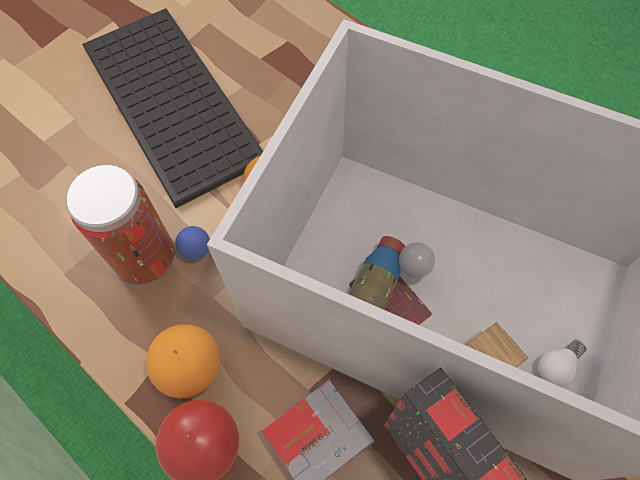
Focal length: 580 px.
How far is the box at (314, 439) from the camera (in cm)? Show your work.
Real size: about 8.4 cm
Edge pixels: (283, 463), (352, 411)
Size in pixels = sqrt((352 - 283)^2 + (463 - 411)^2) = 86 px
Distance from the camera = focal length * real size / size in pixels = 580 * 8.4 / 86 = 56.7 cm
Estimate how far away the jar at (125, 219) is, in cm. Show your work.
Real size: about 7.2 cm
Edge pixels: (94, 247), (149, 199)
Size in pixels = sqrt((149 - 94)^2 + (247 - 199)^2) = 73 px
Distance from the camera = focal length * real size / size in pixels = 580 * 7.2 / 73 = 57.2 cm
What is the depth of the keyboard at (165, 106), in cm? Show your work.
Real size: about 12.9 cm
Edge pixels: (130, 127), (214, 79)
Size in pixels = sqrt((214 - 130)^2 + (127 - 79)^2) = 97 px
Distance from the camera = focal length * real size / size in pixels = 580 * 12.9 / 97 = 77.1 cm
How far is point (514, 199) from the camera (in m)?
0.663
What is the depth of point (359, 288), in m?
0.627
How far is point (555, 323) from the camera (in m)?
0.650
